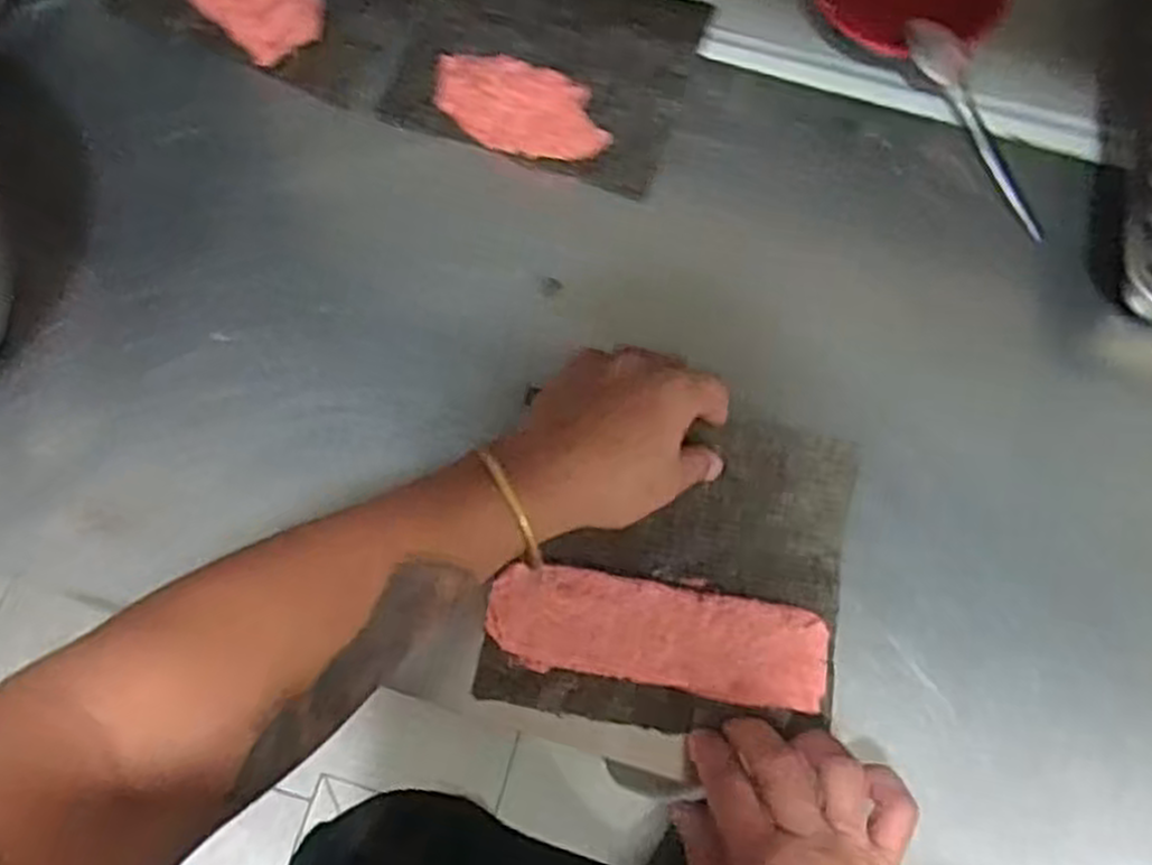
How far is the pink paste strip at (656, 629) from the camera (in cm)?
50.7
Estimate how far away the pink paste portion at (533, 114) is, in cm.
60.2
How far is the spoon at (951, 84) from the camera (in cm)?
60.3
